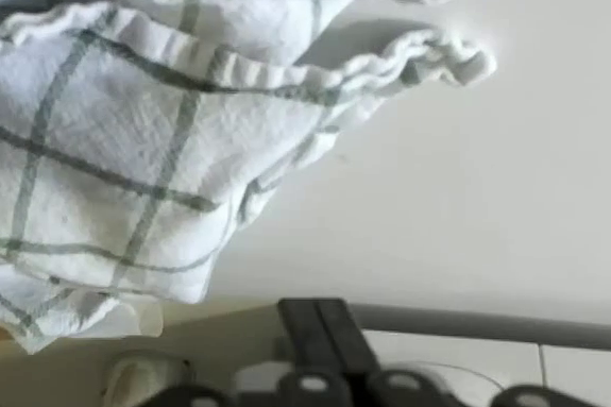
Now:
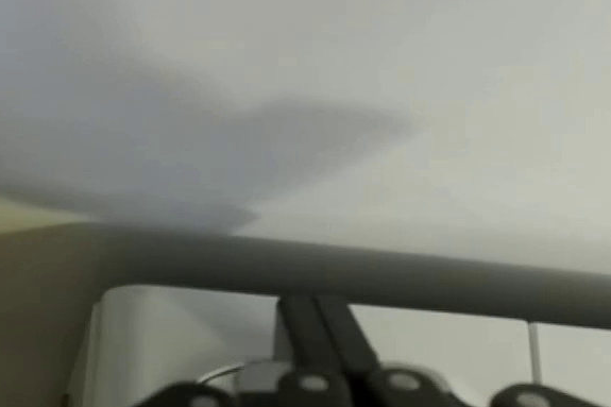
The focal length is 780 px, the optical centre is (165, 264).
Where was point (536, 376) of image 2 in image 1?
[544, 382]
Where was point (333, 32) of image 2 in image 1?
[410, 210]
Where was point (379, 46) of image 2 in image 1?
[429, 214]
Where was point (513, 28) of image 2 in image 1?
[479, 206]
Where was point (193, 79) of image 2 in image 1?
[354, 229]
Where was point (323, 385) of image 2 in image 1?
on the gripper
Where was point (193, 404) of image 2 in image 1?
on the gripper
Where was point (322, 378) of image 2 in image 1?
on the gripper
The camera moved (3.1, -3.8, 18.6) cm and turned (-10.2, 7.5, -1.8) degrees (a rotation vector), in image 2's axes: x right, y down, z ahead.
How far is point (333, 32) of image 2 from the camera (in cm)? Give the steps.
Match in image 1: (410, 210)
Lens distortion: small
Without the rotation = (410, 210) rotated by (10.2, -7.5, 1.8) degrees = (310, 77)
Disparity in y = 77 − 32 = 45 px
Pixels from centre = 77 − 264 = -187 px
Depth = (focal length × move down − pixels from centre × move ahead) / disparity = (780 × (-3.8) − (-187) × 18.6) / 45 = (-2964 − (-3478.2)) / 45 = 514.2 / 45 = 11.4 cm
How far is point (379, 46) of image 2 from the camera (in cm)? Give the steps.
Match in image 1: (429, 214)
Lens distortion: small
Without the rotation = (429, 214) rotated by (10.2, -7.5, 1.8) degrees = (328, 82)
Disparity in x = 328 − 379 = -51 px
Pixels from centre = 328 − 165 = 163 px
Depth = (focal length × move right − pixels from centre × move ahead) / disparity = (780 × 3.1 − 163 × 18.6) / (-51) = (2418 − 3031.8) / (-51) = -613.8 / (-51) = 12.0 cm
